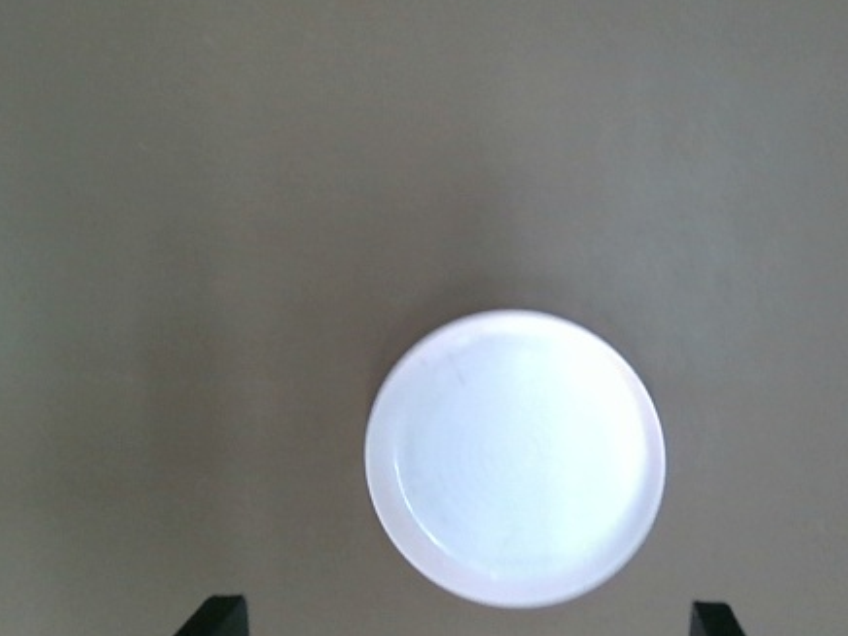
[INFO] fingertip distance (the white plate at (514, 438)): 31.8 centimetres
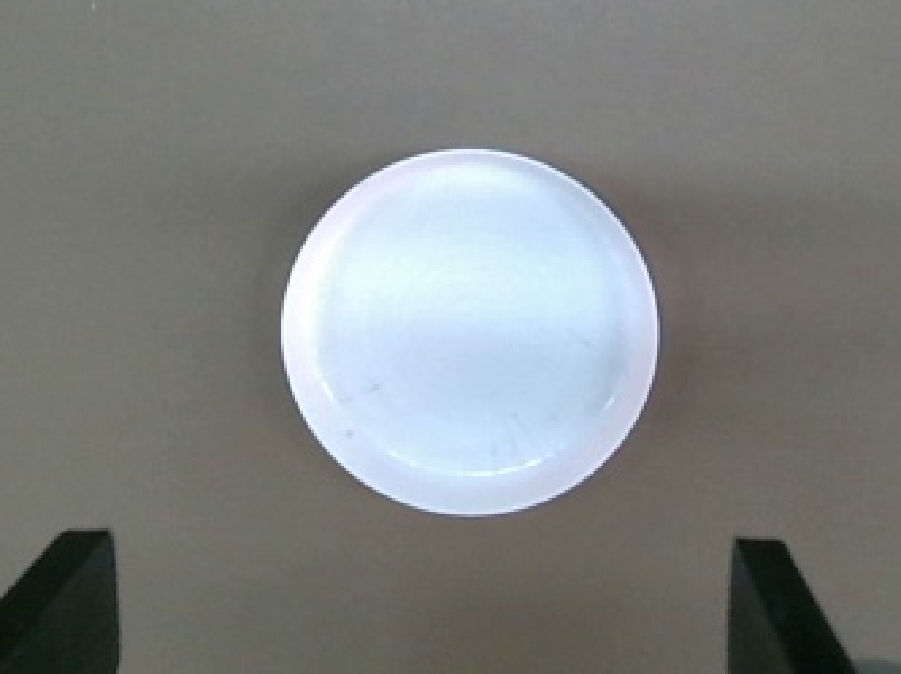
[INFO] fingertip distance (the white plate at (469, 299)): 36.6 centimetres
